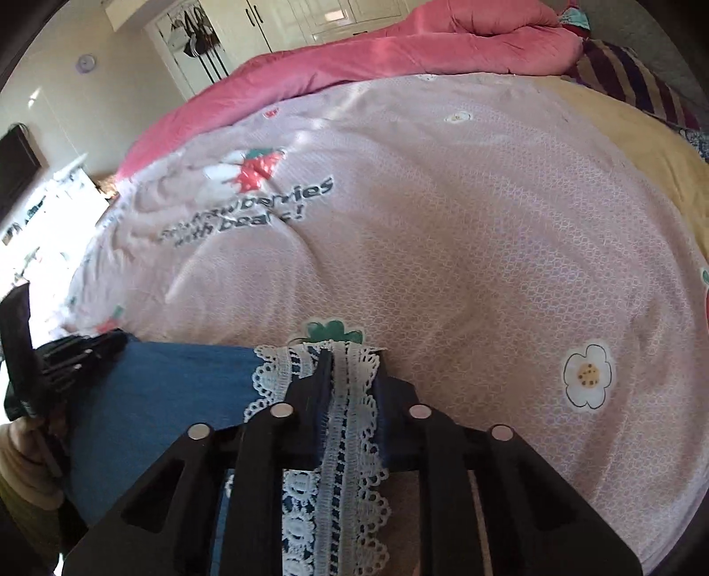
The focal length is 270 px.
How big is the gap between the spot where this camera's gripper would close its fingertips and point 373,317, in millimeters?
28

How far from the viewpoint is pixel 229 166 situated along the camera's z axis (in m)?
0.329

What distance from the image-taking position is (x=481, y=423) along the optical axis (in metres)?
0.093

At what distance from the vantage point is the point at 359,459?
0.095 meters

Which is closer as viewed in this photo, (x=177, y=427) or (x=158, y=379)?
(x=177, y=427)

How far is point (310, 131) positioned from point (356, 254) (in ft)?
0.806

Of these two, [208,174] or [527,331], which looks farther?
[208,174]

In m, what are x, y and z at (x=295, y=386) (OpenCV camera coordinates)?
(-0.020, 0.034, 0.092)

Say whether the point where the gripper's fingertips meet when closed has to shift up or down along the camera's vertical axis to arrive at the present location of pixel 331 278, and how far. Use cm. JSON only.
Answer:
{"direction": "up", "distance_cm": 4.5}

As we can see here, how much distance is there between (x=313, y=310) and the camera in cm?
15.6

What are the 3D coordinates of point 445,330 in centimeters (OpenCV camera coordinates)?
(4.5, 1.8, 12.4)

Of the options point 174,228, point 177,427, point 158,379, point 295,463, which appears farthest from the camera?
point 174,228

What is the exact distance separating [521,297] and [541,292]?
12 mm

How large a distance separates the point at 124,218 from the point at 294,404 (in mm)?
650

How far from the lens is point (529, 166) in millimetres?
160

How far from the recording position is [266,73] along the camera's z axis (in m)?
0.446

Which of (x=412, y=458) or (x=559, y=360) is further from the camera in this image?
(x=559, y=360)

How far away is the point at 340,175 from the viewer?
0.756 feet

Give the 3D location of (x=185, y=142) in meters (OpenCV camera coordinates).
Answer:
(-0.444, -0.400, 0.545)

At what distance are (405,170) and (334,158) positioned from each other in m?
0.085

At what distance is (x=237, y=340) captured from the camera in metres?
0.160

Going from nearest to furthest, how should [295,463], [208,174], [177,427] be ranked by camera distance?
1. [295,463]
2. [177,427]
3. [208,174]

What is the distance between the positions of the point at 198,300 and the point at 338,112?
31.6 centimetres

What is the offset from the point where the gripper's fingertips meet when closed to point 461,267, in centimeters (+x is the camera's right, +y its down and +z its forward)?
(5.9, -5.0, 1.1)

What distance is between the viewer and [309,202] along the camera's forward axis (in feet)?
0.735

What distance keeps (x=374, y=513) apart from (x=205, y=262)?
0.762 feet

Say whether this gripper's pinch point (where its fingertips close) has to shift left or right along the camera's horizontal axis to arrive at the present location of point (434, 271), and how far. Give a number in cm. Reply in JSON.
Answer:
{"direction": "right", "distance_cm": 4.4}
